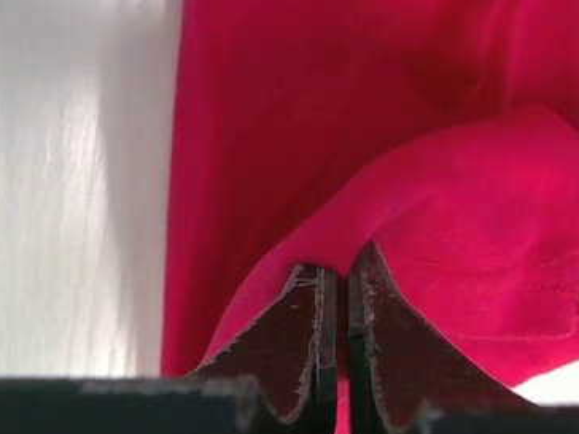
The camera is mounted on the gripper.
Measured from the camera, point (355, 142) is 0.201 m away.
Relative to the camera, the red t-shirt at (427, 23) is deeper than point (51, 23) by 0.033 m.
From where the picture was taken, point (35, 56) is about 0.163 m away.
The picture puts point (221, 58) at a depth of 0.179 m.
